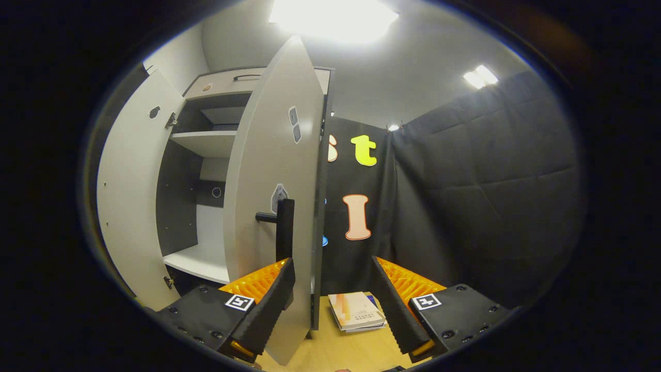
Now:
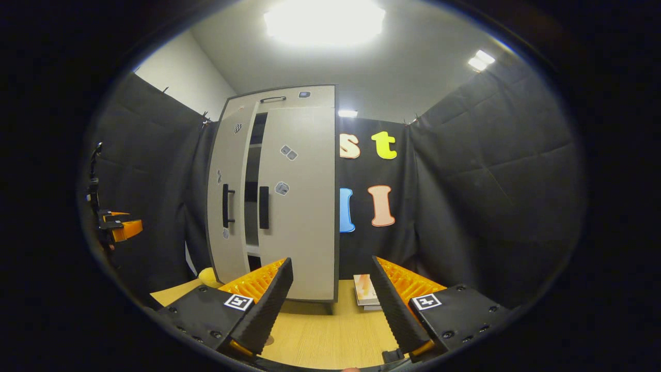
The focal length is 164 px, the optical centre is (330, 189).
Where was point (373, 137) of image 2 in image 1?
[352, 140]
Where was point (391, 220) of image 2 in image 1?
[367, 233]
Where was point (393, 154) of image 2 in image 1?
[373, 161]
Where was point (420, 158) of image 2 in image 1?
[401, 168]
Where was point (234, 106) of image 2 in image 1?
[202, 83]
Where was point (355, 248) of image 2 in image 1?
[327, 265]
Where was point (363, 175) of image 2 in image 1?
[339, 181]
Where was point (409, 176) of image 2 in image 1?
[387, 187]
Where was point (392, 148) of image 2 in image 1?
[372, 154]
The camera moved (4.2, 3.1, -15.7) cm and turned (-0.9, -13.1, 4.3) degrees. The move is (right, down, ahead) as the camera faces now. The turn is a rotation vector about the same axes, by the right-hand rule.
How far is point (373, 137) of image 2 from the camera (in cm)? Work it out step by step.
Match in image 1: (352, 140)
Lens distortion: too large to triangulate
Estimated depth ≈ 123.1 cm
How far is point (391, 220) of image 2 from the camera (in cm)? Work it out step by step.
Match in image 1: (367, 233)
Lens distortion: too large to triangulate
Estimated depth ≈ 106.7 cm
